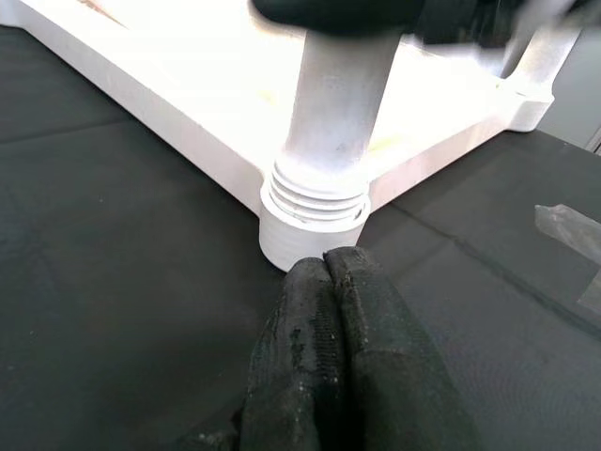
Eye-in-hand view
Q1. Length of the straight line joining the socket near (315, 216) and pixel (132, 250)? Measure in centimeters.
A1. 8.5 cm

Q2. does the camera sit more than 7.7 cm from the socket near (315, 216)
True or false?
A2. true

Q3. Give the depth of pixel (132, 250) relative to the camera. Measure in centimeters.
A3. 16.6 cm

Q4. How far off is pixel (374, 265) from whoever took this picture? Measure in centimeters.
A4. 8.2 cm

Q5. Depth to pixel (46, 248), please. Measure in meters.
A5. 0.159 m

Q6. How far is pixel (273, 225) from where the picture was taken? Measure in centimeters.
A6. 14.6 cm

